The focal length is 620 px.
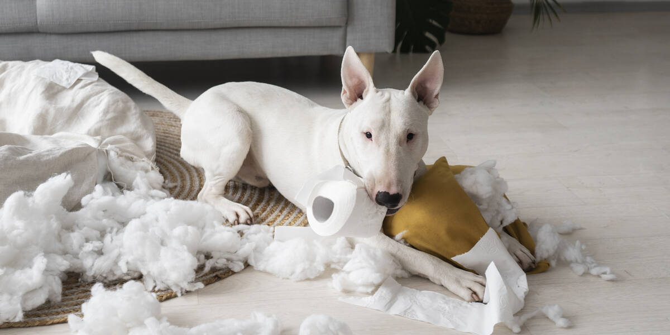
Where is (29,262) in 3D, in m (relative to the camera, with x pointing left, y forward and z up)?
(0.71, 1.45, -0.22)

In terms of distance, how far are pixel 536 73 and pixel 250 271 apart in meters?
2.60

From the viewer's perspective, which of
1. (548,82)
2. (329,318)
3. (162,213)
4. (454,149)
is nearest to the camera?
(329,318)

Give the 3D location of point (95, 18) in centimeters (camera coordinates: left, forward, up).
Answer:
(102, 265, 63)

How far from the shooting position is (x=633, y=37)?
180 inches

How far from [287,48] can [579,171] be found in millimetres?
1399

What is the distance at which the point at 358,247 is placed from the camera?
1585mm

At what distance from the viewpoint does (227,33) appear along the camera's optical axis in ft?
9.29

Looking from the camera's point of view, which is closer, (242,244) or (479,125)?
(242,244)

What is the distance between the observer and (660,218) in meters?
1.94

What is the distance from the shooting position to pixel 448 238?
1.56 metres

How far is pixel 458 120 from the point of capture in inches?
112

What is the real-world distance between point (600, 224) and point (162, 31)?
1972 millimetres

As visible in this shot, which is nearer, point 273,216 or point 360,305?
point 360,305

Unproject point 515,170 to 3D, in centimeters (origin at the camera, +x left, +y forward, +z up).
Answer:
(-66, 229, -1)

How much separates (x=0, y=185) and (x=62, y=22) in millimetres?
1222

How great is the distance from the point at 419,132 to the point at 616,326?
2.09 feet

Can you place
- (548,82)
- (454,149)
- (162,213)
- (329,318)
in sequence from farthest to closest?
1. (548,82)
2. (454,149)
3. (162,213)
4. (329,318)

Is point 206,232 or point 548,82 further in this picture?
point 548,82

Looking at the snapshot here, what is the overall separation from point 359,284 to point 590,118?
186 cm

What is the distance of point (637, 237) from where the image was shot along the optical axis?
1824 mm

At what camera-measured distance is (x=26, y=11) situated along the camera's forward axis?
8.56ft

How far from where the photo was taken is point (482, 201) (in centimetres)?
171
